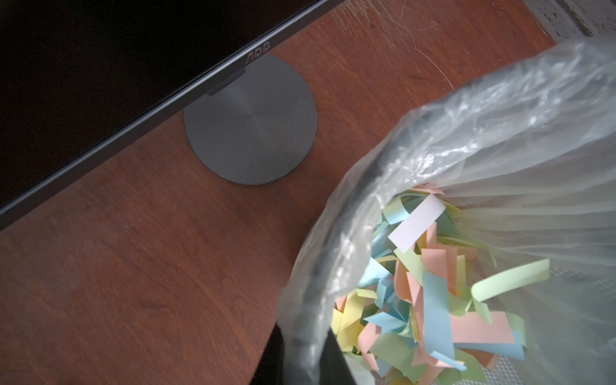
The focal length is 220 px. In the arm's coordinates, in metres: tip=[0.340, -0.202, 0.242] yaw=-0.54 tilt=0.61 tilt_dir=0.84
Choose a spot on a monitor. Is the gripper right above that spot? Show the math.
Monitor: at (103, 66)
Spot straight below the gripper: (305, 316)
Error right in the picture: about -0.107 m
Error up in the picture: about 0.119 m
Picture right, in the arm's axes = (cos(yaw), sin(yaw)) = (cos(-0.54), sin(-0.54)) = (0.858, -0.514)
Picture up, in the arm's axes = (-sin(yaw), cos(yaw)) = (0.514, 0.858)
Move = error right * picture right + error up * picture up = -0.107 * (0.858, -0.514) + 0.119 * (0.514, 0.858) = (-0.031, 0.157) m
Target = tip + move = (0.340, -0.202) + (-0.031, 0.157) = (0.309, -0.045) m
Length of the move = sqrt((-0.031)^2 + 0.157^2) = 0.160 m
Lined up (within 0.02 m)? 0.160 >= 0.02, so no
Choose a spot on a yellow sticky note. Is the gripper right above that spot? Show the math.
Yellow sticky note: at (531, 273)
Spot straight below the gripper: (305, 316)
Error right in the picture: about 0.174 m
Error up in the picture: about 0.003 m
Picture right, in the arm's axes = (cos(yaw), sin(yaw)) = (cos(-0.54), sin(-0.54)) = (0.858, -0.514)
Picture up, in the arm's axes = (-sin(yaw), cos(yaw)) = (0.514, 0.858)
Move = error right * picture right + error up * picture up = 0.174 * (0.858, -0.514) + 0.003 * (0.514, 0.858) = (0.151, -0.087) m
Target = tip + move = (0.340, -0.202) + (0.151, -0.087) = (0.491, -0.289) m
Length of the move = sqrt(0.151^2 + (-0.087)^2) = 0.174 m
Lined up (within 0.02 m)? 0.174 >= 0.02, so no
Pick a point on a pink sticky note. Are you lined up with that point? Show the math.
Pink sticky note: at (471, 329)
Spot straight below the gripper: (305, 316)
Error right in the picture: about 0.130 m
Error up in the picture: about -0.035 m
Picture right, in the arm's axes = (cos(yaw), sin(yaw)) = (cos(-0.54), sin(-0.54)) = (0.858, -0.514)
Picture up, in the arm's axes = (-sin(yaw), cos(yaw)) = (0.514, 0.858)
Move = error right * picture right + error up * picture up = 0.130 * (0.858, -0.514) + (-0.035) * (0.514, 0.858) = (0.094, -0.097) m
Target = tip + move = (0.340, -0.202) + (0.094, -0.097) = (0.434, -0.299) m
Length of the move = sqrt(0.094^2 + (-0.097)^2) = 0.135 m
Lined up (within 0.02 m)? 0.135 >= 0.02, so no
